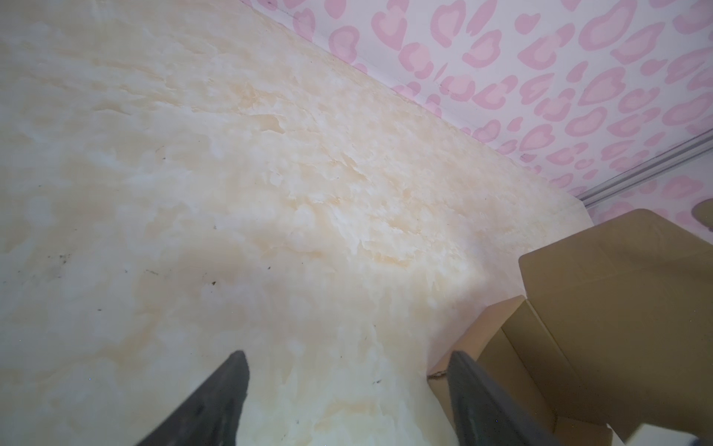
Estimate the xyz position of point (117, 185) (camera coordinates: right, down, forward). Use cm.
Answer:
(-19.3, -3.0, 21.0)

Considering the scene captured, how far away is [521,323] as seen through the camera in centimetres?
31.8

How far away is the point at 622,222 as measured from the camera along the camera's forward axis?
239 mm

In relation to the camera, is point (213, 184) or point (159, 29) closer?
point (213, 184)

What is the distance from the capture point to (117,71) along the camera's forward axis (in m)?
0.25

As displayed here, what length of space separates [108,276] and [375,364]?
0.754 feet

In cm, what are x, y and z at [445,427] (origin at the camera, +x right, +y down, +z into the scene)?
(9.7, 18.9, 24.6)

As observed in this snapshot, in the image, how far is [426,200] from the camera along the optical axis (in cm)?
39.2

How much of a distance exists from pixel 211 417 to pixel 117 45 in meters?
0.37

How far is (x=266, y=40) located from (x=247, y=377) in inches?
17.36

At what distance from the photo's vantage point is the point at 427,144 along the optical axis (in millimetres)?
464

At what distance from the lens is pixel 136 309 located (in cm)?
18.1

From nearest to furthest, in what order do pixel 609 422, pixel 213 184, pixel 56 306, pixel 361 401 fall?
pixel 56 306 → pixel 361 401 → pixel 213 184 → pixel 609 422

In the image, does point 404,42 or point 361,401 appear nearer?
point 361,401

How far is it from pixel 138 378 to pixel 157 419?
1.10 inches

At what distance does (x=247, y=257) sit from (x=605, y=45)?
0.68m

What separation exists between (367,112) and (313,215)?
22.9 centimetres

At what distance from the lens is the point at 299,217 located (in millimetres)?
275

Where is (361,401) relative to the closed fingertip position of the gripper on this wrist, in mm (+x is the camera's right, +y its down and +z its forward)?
(14, 98, 128)

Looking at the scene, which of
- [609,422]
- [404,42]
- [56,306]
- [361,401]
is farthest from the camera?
[404,42]

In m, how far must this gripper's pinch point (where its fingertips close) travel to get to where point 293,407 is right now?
0.14

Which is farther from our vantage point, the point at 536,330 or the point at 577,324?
the point at 536,330

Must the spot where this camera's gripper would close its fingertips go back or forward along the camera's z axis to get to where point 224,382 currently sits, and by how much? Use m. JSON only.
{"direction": "back", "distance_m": 0.017}

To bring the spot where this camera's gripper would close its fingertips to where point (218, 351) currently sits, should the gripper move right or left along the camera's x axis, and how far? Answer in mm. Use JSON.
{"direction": "left", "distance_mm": 98}

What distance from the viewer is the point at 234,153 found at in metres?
0.27

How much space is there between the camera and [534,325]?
1.004 feet

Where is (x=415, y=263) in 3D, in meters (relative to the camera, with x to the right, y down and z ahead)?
(0.089, 0.049, 0.322)
